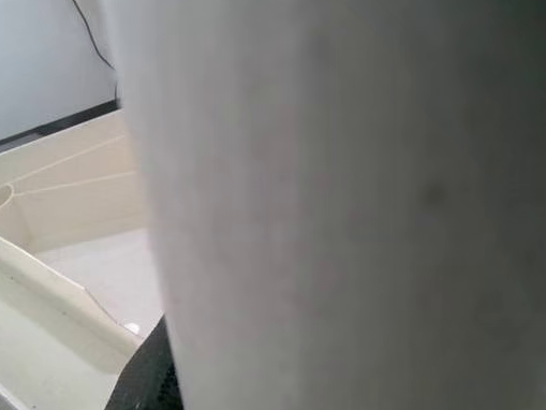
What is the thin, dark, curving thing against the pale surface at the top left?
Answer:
It looks like a thin black cable or cord.
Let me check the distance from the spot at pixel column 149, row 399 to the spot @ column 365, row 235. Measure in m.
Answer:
0.041 m
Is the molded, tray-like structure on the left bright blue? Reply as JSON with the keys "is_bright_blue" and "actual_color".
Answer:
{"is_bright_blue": false, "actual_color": "cream"}
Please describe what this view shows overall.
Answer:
A blurry, grayish surface very close to the camera blocks most of the view. To its left is a cream-colored molded structure with raised sides, with a pale surface and a dark strip behind it. A dark, textured object pokes in at the bottom, beside the gray surface.
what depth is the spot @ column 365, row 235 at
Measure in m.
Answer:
0.047 m
